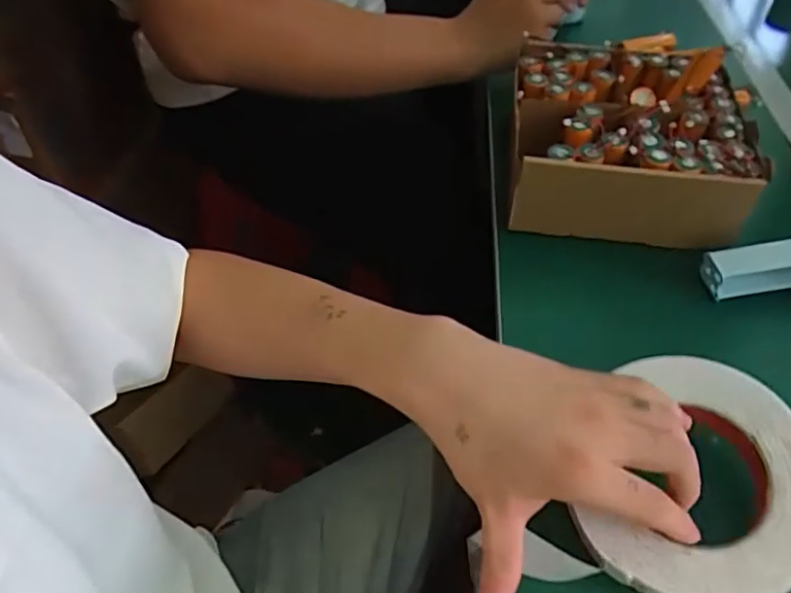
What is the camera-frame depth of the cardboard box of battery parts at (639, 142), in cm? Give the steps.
Edge pixels: (509, 166), (773, 166)
True size parallel to the image plane: about 23.0 cm
Apparent size = 773 - 509 = 264 px
Focal length: about 600 px
Distance from the camera = focal length * true size / apparent size = 600 * 23.0 / 264 = 52.3 cm
